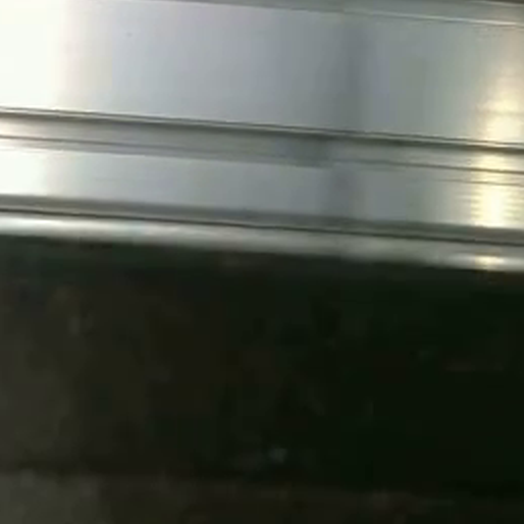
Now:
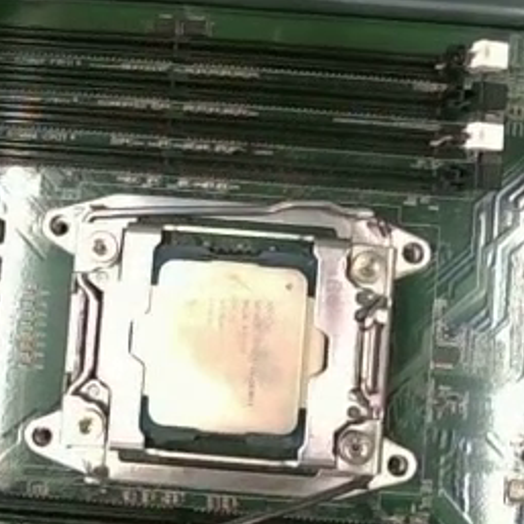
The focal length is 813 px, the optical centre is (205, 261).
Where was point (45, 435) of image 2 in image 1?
out of view
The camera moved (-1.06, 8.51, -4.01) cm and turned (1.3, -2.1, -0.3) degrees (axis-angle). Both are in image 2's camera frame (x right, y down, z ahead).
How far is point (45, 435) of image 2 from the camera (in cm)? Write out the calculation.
Match in image 1: out of view, so can't triangulate
Estimated depth ≈ 21.3 cm
